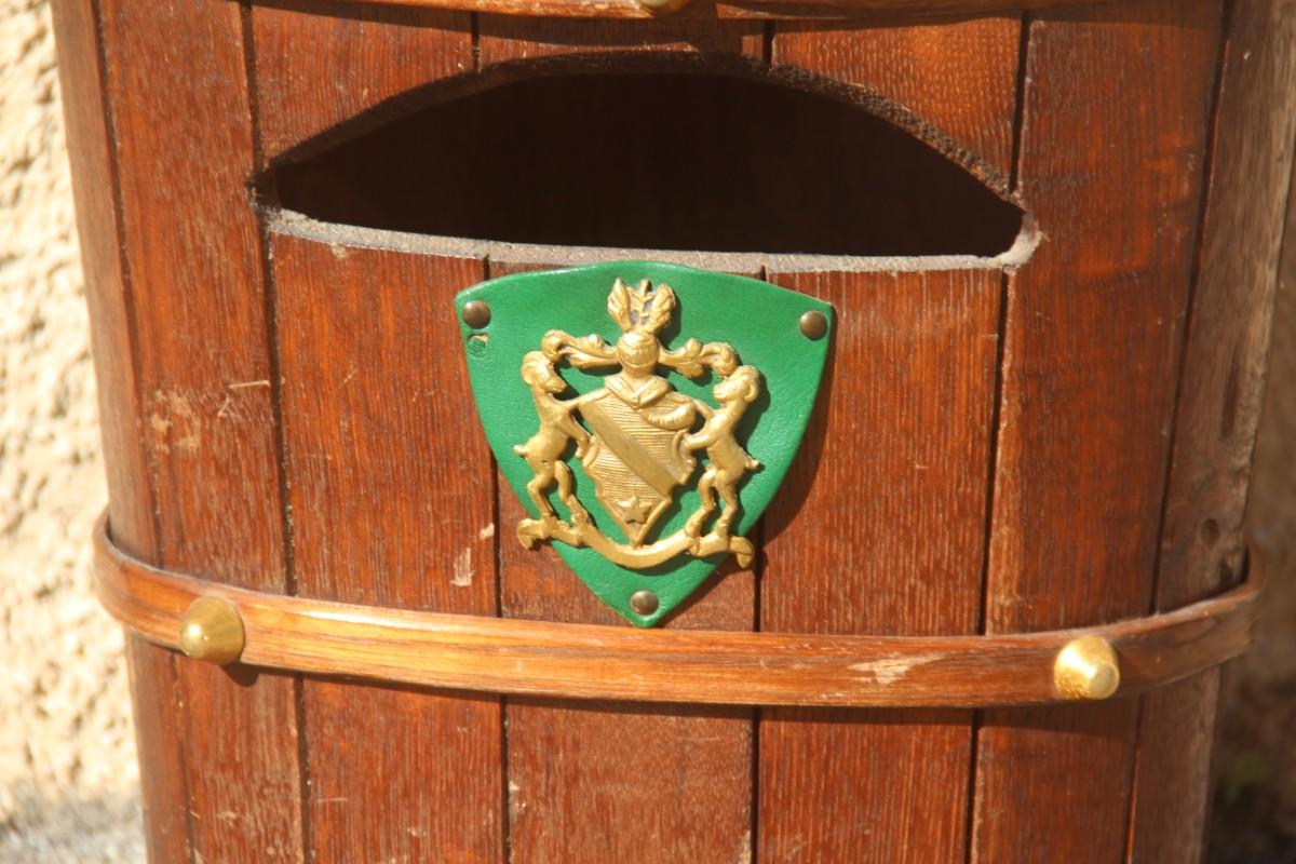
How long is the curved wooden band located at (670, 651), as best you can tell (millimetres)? 285 millimetres
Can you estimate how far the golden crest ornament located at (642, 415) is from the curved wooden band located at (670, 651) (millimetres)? 63 millimetres
